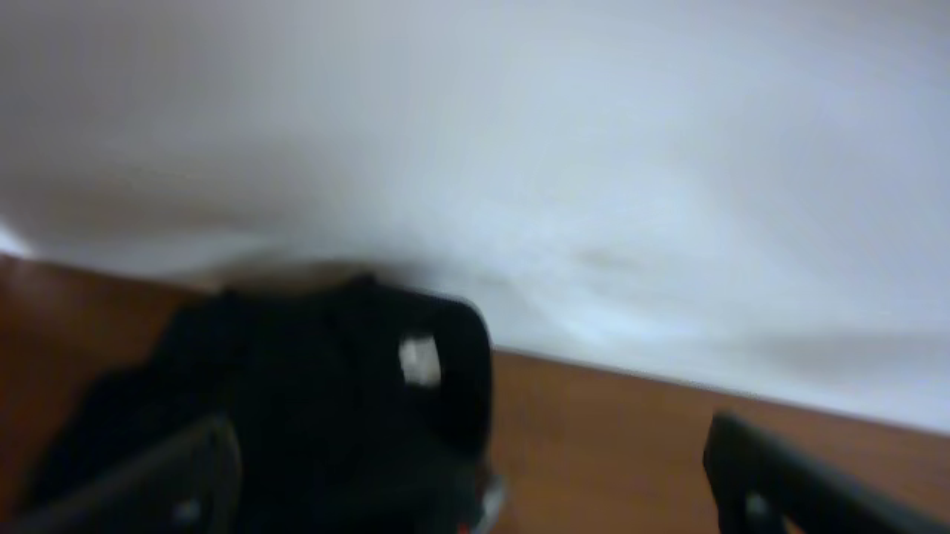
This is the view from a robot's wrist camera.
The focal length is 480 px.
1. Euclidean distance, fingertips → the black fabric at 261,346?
The fingertips are 31.2 cm from the black fabric at 261,346.
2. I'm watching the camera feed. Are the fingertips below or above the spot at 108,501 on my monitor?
In the picture, the fingertips are above the spot at 108,501.
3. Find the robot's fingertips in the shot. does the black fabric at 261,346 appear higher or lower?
The black fabric at 261,346 is higher in the shot.
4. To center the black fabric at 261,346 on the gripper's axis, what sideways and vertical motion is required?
In the gripper's frame, pointing the fingers straight at the black fabric at 261,346 calls for a shift of 16.1 cm left and 14.0 cm down.
